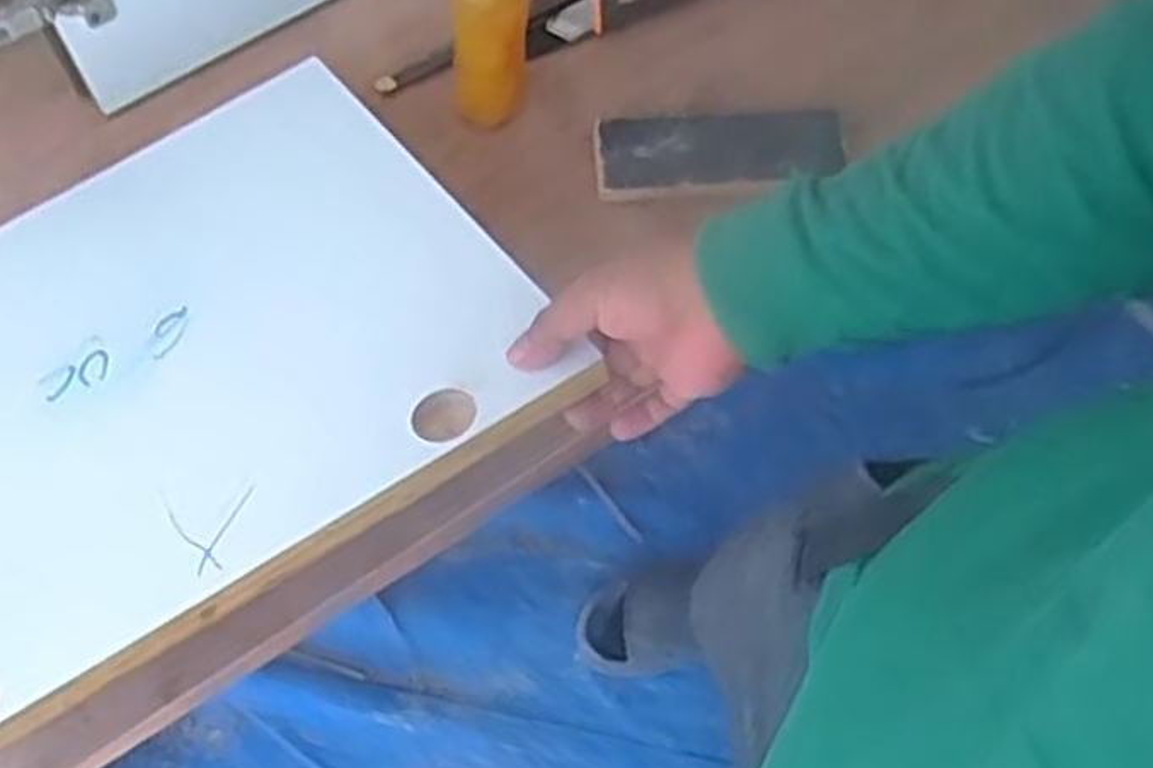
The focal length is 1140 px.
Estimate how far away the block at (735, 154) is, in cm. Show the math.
Edges: (596, 160), (845, 148)
True size ≈ 18.1 cm
Size in the image = √((845 - 596)² + (160 - 148)²) = 249 px
Depth = focal length × true size / size in the image = 1140 × 18.1 / 249 = 82.9 cm
